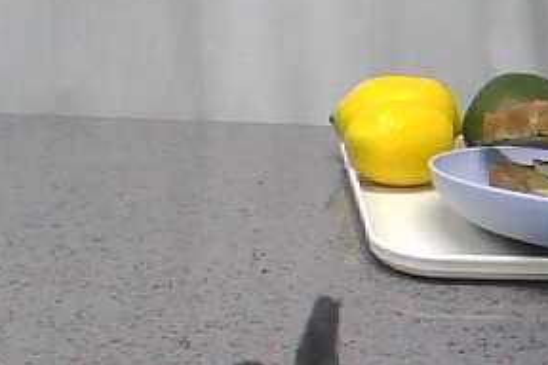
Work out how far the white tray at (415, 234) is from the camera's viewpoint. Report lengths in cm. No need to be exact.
That's 52 cm.
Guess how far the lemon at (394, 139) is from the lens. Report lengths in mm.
579 mm.
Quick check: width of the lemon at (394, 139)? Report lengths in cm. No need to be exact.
Looks like 7 cm.
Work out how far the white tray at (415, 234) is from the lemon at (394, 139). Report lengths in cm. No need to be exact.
About 8 cm, straight-line.
